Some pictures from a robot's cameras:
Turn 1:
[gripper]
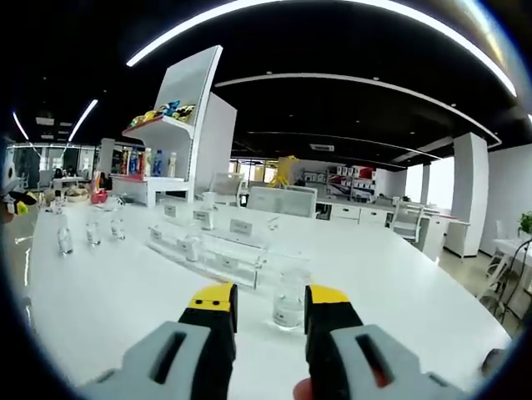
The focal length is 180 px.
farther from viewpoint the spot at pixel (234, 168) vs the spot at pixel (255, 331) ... the spot at pixel (234, 168)
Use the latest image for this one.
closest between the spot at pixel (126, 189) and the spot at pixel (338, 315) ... the spot at pixel (338, 315)
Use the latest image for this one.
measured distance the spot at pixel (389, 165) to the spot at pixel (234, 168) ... 5.45 meters
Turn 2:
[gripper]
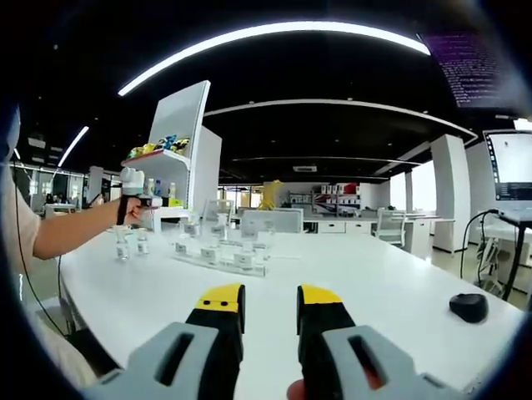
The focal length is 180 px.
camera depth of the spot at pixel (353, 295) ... 0.29 meters
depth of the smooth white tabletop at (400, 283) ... 0.30 meters
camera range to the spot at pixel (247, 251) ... 0.47 meters
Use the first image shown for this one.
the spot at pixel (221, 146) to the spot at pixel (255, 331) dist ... 3.63 meters
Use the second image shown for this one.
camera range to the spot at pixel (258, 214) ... 1.37 meters
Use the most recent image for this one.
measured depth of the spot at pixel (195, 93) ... 1.34 meters
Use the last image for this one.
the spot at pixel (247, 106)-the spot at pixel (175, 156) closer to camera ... the spot at pixel (175, 156)
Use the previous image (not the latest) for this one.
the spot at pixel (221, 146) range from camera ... 3.46 meters
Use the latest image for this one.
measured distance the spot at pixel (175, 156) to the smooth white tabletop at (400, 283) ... 1.37 meters
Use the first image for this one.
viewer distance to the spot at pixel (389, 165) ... 5.05 meters
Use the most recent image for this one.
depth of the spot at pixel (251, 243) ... 0.48 meters
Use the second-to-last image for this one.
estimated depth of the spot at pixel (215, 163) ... 3.35 meters
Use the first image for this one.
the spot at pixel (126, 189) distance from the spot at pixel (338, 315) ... 1.36 meters
